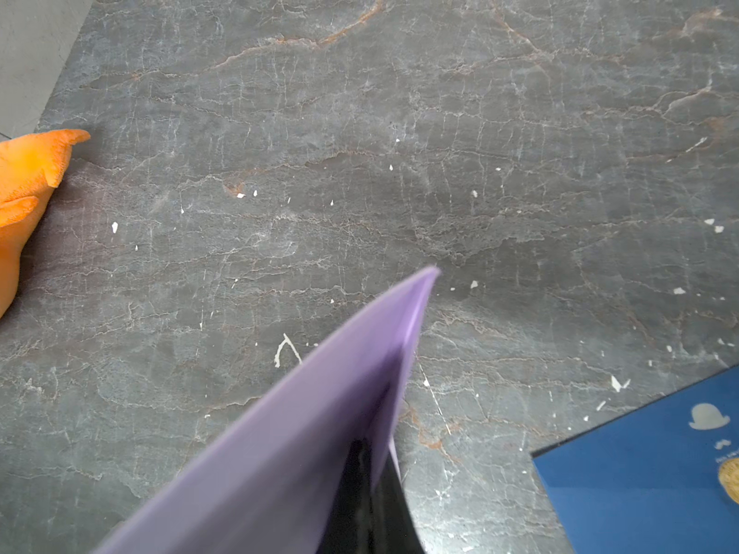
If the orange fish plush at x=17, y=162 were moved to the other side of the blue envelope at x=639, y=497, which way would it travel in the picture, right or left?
Right
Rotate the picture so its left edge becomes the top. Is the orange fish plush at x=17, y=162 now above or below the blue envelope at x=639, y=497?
Above
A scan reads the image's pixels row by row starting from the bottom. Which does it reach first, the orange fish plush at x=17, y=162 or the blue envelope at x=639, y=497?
The blue envelope
